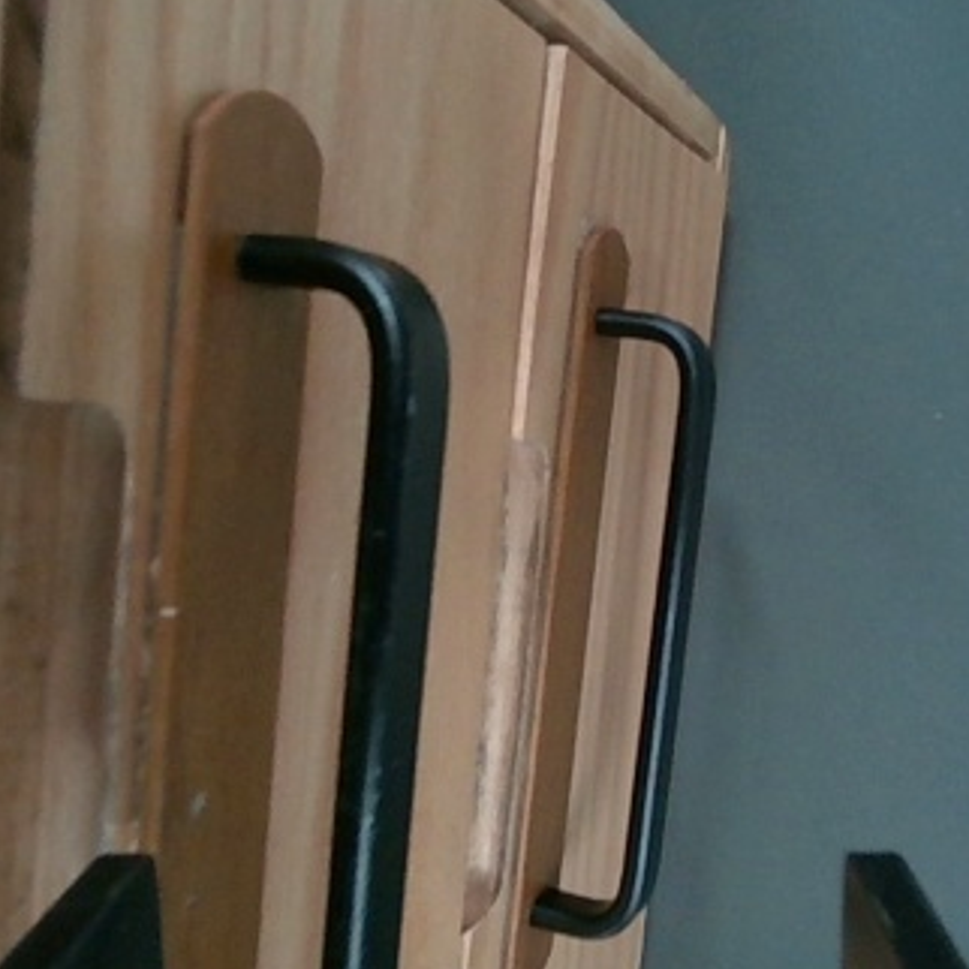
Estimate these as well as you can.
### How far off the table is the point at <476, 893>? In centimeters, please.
16.7 centimetres

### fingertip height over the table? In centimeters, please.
28.6 centimetres

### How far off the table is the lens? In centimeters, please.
42.2 centimetres

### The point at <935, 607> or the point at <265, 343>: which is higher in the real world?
the point at <265, 343>

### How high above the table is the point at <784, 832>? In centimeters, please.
0.0 centimetres

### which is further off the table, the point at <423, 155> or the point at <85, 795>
the point at <85, 795>

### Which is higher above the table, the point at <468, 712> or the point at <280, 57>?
the point at <280, 57>

